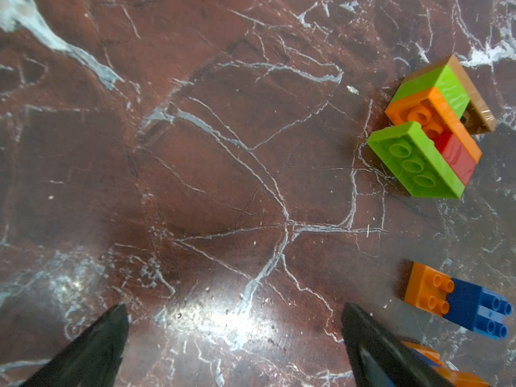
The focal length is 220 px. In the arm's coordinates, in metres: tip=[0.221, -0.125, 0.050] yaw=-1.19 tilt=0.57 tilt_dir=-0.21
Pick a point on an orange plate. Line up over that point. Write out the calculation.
Orange plate: at (424, 108)
Spot straight below the gripper: (210, 278)
Offset right in the picture ≈ 0.142 m
Offset up in the picture ≈ 0.102 m
Picture right, in the arm's axes = (cos(yaw), sin(yaw)) = (cos(-1.19), sin(-1.19)) = (0.372, -0.928)
Picture up, in the arm's axes = (-sin(yaw), cos(yaw)) = (0.928, 0.372)
Move = offset right × picture right + offset up × picture up = 0.142 × (0.372, -0.928) + 0.102 × (0.928, 0.372) = (0.147, -0.094) m
New position = tip + move = (0.221, -0.125) + (0.147, -0.094) = (0.368, -0.219) m
Length of the move = √(0.147² + (-0.094)²) = 0.174 m
Lined up to begin with (within 0.02 m)? 0.174 ≥ 0.02, so no
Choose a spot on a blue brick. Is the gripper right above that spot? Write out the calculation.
Blue brick: at (480, 307)
Spot straight below the gripper: (210, 278)
Offset right in the picture ≈ 0.196 m
Offset up in the picture ≈ -0.033 m
Picture right, in the arm's axes = (cos(yaw), sin(yaw)) = (cos(-1.19), sin(-1.19)) = (0.372, -0.928)
Picture up, in the arm's axes = (-sin(yaw), cos(yaw)) = (0.928, 0.372)
Move = offset right × picture right + offset up × picture up = 0.196 × (0.372, -0.928) + (-0.033) × (0.928, 0.372) = (0.042, -0.194) m
New position = tip + move = (0.221, -0.125) + (0.042, -0.194) = (0.263, -0.319) m
Length of the move = √(0.042² + (-0.194)²) = 0.198 m
Lined up (within 0.02 m)? 0.198 ≥ 0.02, so no
